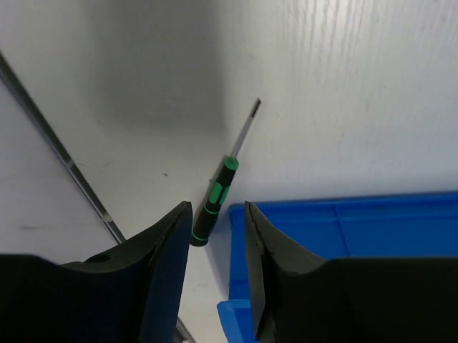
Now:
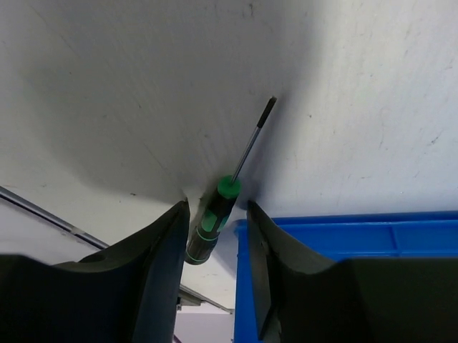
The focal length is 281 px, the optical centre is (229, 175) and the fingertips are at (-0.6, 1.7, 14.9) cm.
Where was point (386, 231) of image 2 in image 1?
[331, 209]
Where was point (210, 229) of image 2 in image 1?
[215, 200]
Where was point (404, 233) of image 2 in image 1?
[343, 209]
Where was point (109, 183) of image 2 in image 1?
[153, 163]
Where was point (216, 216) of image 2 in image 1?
[221, 186]
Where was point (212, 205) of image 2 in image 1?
[219, 177]
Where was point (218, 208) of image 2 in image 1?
[223, 179]
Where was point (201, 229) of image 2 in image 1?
[208, 203]
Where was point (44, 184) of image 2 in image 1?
[107, 163]
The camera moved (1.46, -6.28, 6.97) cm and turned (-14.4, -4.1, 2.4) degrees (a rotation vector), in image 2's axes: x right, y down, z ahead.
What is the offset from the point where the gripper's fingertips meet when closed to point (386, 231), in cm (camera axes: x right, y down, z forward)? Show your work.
Same point in image 1: (331, 209)
Lens distortion: small
Corrected for the turn = (331, 209) rotated by (14.4, 4.1, -2.4) degrees = (355, 133)
Parallax in y = 133 − 231 = -98 px
Pixels from centre = 133 − 175 = -42 px
Depth = (focal length × move down − pixels from centre × move ahead) ÷ parallax = (281 × (-6.28) − (-42) × 6.97) ÷ (-98) = (-1764.68 − (-292.74)) ÷ (-98) = -1471.94 ÷ (-98) = 15.0 cm
Right of the camera = (x − centre x) × depth ÷ focal length = (386 − 229) × 15.0 ÷ 281 = 8.4 cm
Down from the camera = (y − centre y) × depth ÷ focal length = (231 − 175) × 15.0 ÷ 281 = 3.0 cm
Offset = (right, down, depth) − fingertips = (8.4, 3.0, 15.0) − (-0.6, 1.7, 14.9) = (9.0, 1.3, 0.1) cm
Between the fingers? no
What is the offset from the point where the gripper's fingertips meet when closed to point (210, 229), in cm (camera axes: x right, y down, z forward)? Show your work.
Same point in image 1: (215, 200)
Lens distortion: small
Corrected for the turn = (215, 200) rotated by (14.4, 4.1, -2.4) degrees = (235, 129)
Parallax in y = 129 − 229 = -100 px
Pixels from centre = 129 − 175 = -46 px
Depth = (focal length × move down − pixels from centre × move ahead) ÷ parallax = (281 × (-6.28) − (-46) × 6.97) ÷ (-100) = (-1764.68 − (-320.62)) ÷ (-100) = -1444.06 ÷ (-100) = 14.4 cm
Right of the camera = (x − centre x) × depth ÷ focal length = (210 − 229) × 14.4 ÷ 281 = -1.0 cm
Down from the camera = (y − centre y) × depth ÷ focal length = (229 − 175) × 14.4 ÷ 281 = 2.8 cm
Offset = (right, down, depth) − fingertips = (-1.0, 2.8, 14.4) − (-0.6, 1.7, 14.9) = (-0.4, 1.1, -0.5) cm
Between the fingers? yes
